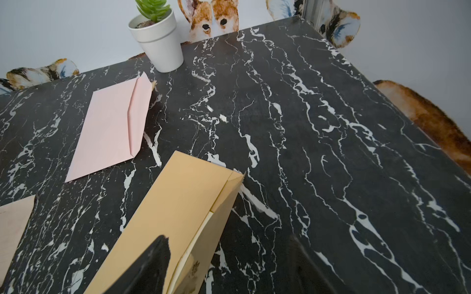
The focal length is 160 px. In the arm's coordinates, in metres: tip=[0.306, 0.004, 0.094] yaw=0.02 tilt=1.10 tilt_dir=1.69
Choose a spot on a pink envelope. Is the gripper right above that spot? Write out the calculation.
Pink envelope: pixel (109, 132)
Going straight down, the gripper lands at: (244, 257)
Gap right in the picture ≈ -0.231 m
Gap up in the picture ≈ 0.176 m
Picture right, in the arm's axes = (cos(yaw), sin(yaw)) = (cos(0.02), sin(0.02)) = (1.000, 0.020)
Picture up, in the arm's axes = (-sin(yaw), cos(yaw)) = (-0.020, 1.000)
Move = gap right × picture right + gap up × picture up = -0.231 × (1.000, 0.020) + 0.176 × (-0.020, 1.000) = (-0.235, 0.171) m
Goal = tip + move = (0.306, 0.004) + (-0.235, 0.171) = (0.071, 0.175) m
Length of the move = √((-0.235)² + 0.171²) = 0.291 m
Lined up (within 0.02 m)? 0.291 ≥ 0.02, so no
